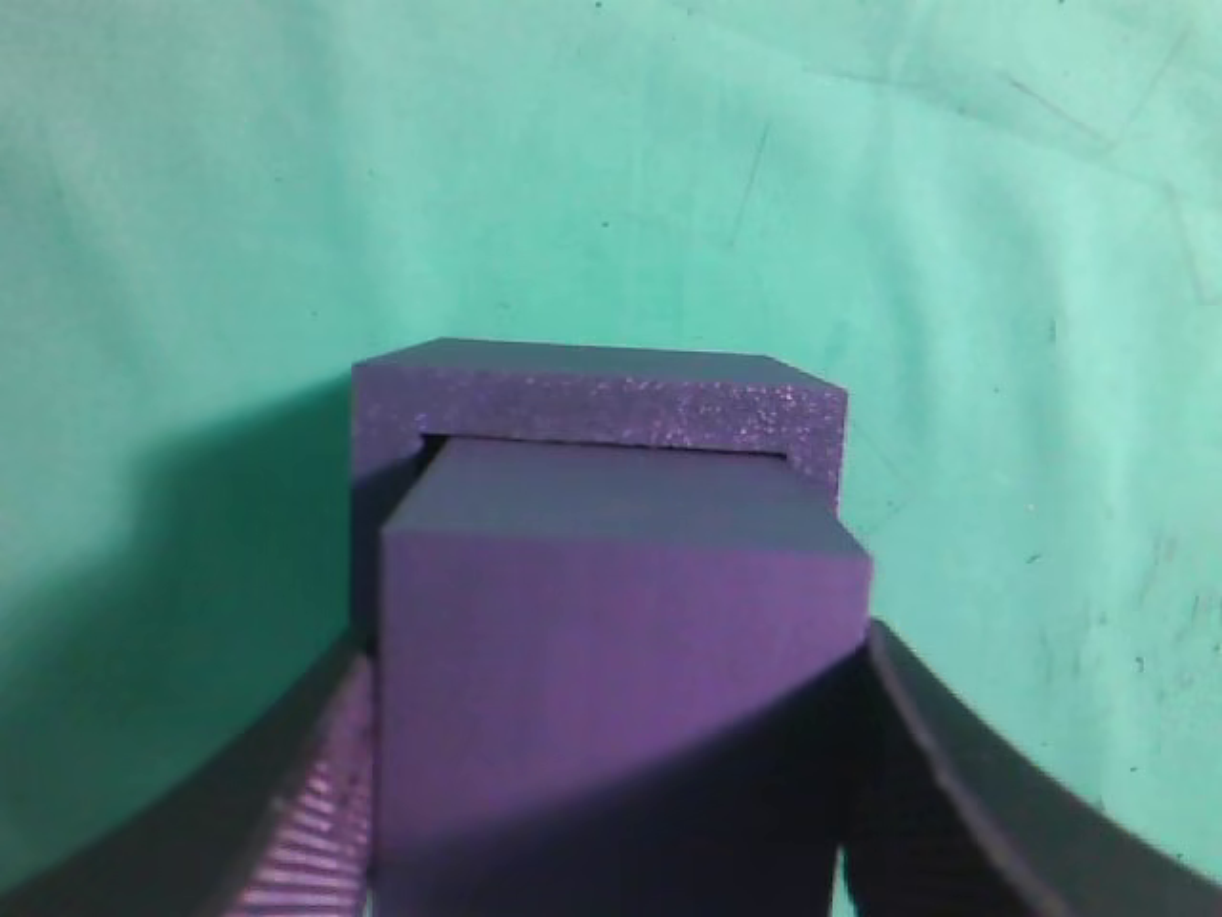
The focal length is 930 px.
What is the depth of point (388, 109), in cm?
22.7
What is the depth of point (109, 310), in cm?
22.6
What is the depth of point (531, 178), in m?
0.232
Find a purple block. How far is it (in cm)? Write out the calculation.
Location: (600, 606)
Edge pixels: (380, 650), (846, 656)
Apparent size = sqrt((846 - 380)^2 + (656 - 650)^2) = 466 px
Physical size: about 5.1 cm
Distance = focal length * physical size / apparent size = 930 * 5.1 / 466 = 10.2 cm
